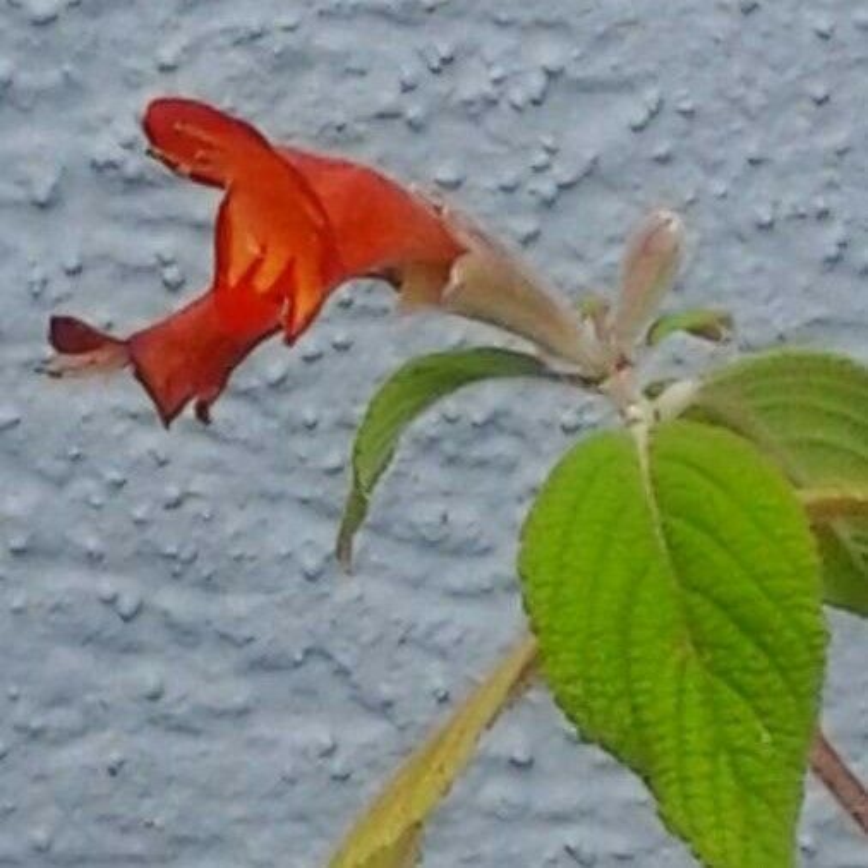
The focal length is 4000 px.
At what distance from the camera does the green leaf @ (407, 409) appear? Report lengths in cm.

31.6 cm

How far away does the flower petal @ (167, 354) sit from the point where this was shot? Report lengths in cm.

29.9 cm

i need the depth for the curved flower tube
Report lengths in cm.

30.4 cm

